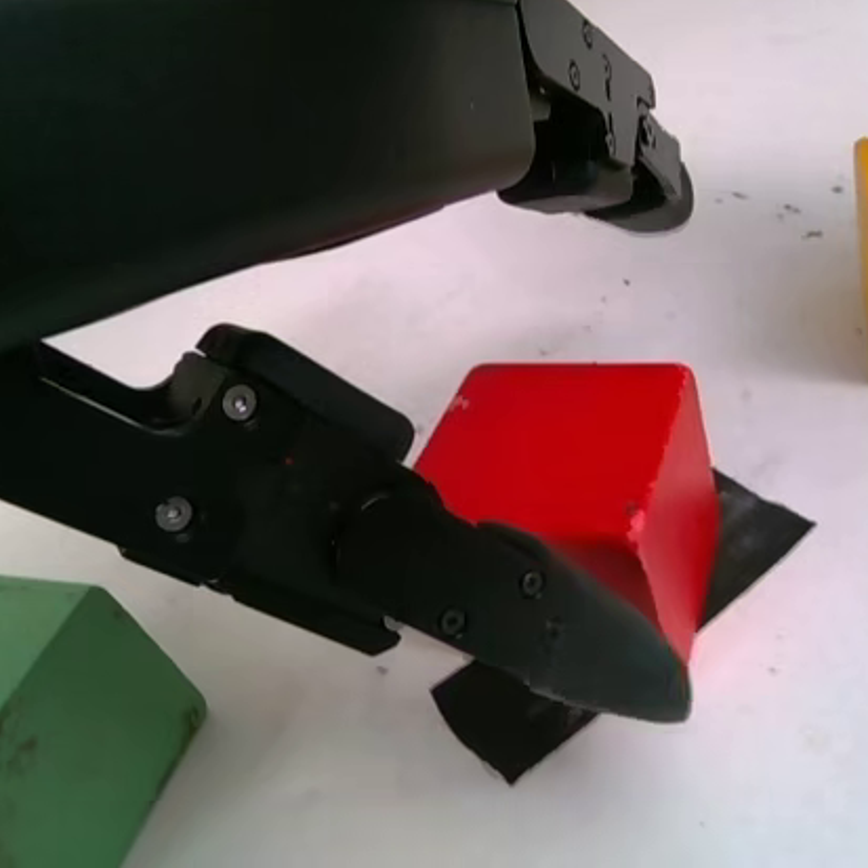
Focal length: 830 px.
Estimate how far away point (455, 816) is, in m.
0.154
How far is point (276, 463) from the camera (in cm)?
8.5
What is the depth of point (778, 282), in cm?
23.3
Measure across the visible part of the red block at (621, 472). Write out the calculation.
True size ≈ 6.1 cm
Opposite edges: (469, 374), (716, 534)
Size in pixels = √((716 - 469)² + (534 - 374)²) = 294 px
